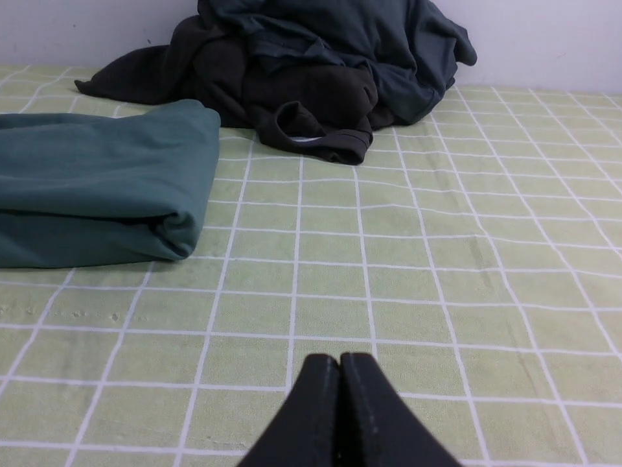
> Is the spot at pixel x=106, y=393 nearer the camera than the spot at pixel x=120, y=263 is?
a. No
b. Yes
b
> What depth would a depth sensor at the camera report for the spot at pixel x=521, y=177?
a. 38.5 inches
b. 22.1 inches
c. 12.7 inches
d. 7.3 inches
b
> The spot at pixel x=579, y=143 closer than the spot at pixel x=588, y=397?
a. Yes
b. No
b
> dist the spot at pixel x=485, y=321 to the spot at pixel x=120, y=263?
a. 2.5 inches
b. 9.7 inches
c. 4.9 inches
b
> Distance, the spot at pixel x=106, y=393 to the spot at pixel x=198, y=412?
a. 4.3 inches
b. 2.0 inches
b
